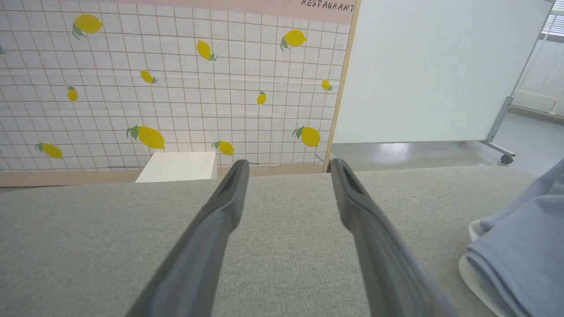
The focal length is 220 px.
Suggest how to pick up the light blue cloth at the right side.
Pinch a fold and lift gently.
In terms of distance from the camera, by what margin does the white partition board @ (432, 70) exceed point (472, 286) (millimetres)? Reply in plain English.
Taking point (472, 286) as the reference, the white partition board @ (432, 70) is farther away by 831 millimetres.
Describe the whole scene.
Two dark gripper fingers reach over a gray, textured surface. Behind it stands a white grid-patterned backdrop decorated with yellow lemons, with a plain white board on a wheeled stand to its right. A light blue cloth and something white lie at the right edge, and a white boxy object sits in front of the backdrop.
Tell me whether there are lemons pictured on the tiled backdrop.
Yes, there are.
